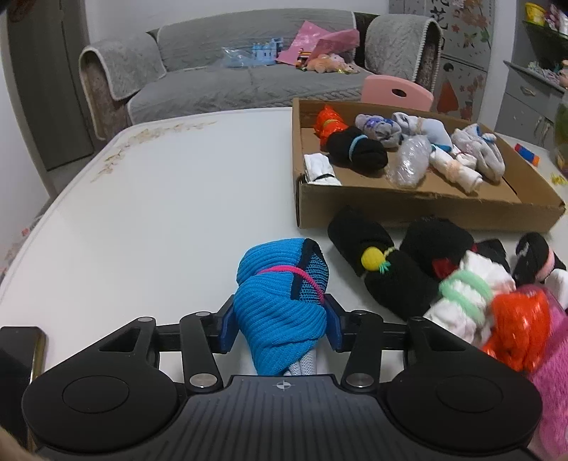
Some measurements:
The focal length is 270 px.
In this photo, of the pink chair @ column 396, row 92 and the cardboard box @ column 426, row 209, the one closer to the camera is the cardboard box.
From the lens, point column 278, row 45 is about 45in away.
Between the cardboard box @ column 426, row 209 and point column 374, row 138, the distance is 6in.
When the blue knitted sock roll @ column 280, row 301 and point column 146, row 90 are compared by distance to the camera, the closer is the blue knitted sock roll @ column 280, row 301.
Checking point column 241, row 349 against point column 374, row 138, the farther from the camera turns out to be point column 374, row 138.
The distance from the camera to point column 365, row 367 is 3in.
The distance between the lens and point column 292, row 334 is 4in.
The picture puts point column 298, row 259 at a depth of 5in.
